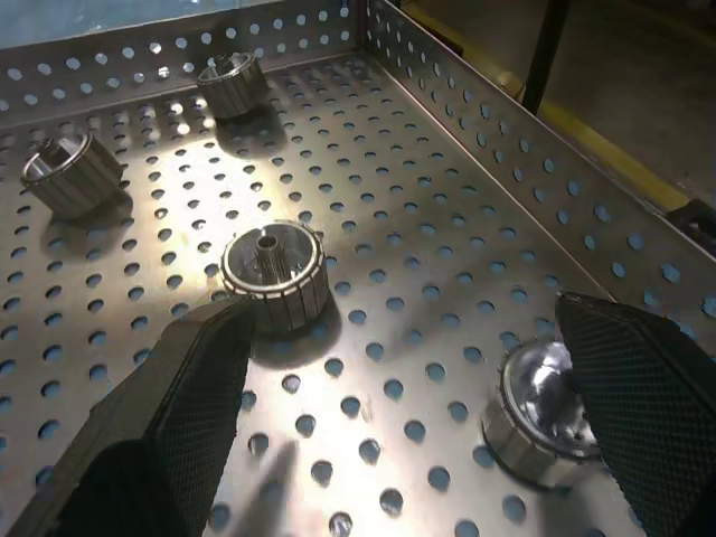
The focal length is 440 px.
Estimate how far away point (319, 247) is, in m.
0.149
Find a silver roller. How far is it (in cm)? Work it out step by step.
Pixel: (232, 84)
Edges: (205, 97), (260, 70)
Span in the image = √((260 − 205)² + (97 − 70)²) = 61 px
Physical span ≈ 3.3 cm
Distance from the camera = focal length × physical span / span in the image = 440 × 3.3 / 61 = 23.8 cm
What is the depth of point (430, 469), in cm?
12.1
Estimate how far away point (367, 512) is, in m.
0.116
